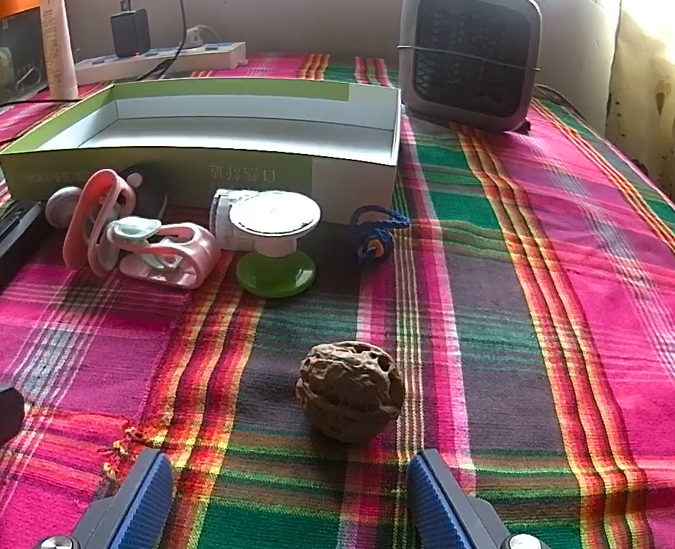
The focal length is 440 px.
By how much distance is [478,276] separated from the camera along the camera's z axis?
0.641ft

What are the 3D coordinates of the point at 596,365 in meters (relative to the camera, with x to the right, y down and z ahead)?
(0.109, 0.033, 0.159)

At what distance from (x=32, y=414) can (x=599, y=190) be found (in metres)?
0.381

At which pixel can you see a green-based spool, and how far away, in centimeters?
(275, 238), 15.4 centimeters

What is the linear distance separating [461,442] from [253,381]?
7.0cm

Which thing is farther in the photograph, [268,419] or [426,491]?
[268,419]

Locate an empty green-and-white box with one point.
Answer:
(203, 144)

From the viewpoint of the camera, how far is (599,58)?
0.594 metres

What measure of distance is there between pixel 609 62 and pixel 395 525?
803mm

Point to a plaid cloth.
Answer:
(577,332)

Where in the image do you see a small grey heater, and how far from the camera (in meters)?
(469, 51), 0.322 meters

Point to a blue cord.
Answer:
(376, 227)

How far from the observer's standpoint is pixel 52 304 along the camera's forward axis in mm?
163

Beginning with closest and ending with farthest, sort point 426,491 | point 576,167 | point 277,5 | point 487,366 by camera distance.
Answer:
point 426,491, point 487,366, point 576,167, point 277,5

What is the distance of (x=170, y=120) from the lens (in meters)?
0.331

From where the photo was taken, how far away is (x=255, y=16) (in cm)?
60.2

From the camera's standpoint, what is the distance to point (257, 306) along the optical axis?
0.558 feet

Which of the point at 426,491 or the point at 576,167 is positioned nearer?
the point at 426,491

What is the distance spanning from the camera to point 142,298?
16.9 centimetres

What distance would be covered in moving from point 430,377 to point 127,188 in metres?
0.155

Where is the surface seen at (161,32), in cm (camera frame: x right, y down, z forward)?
(-26.7, -40.8, 60.4)

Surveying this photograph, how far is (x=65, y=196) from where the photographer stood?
192 mm
